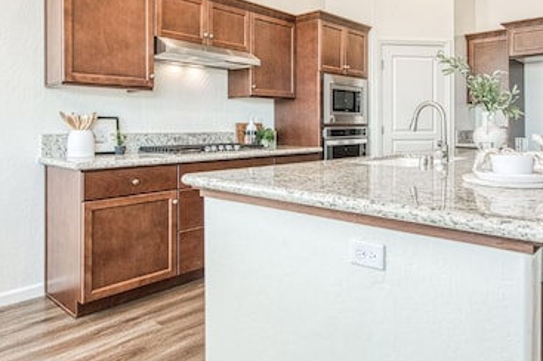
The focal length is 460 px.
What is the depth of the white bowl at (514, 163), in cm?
161.7
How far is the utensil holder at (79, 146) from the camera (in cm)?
301.0
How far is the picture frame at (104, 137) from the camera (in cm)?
335.4
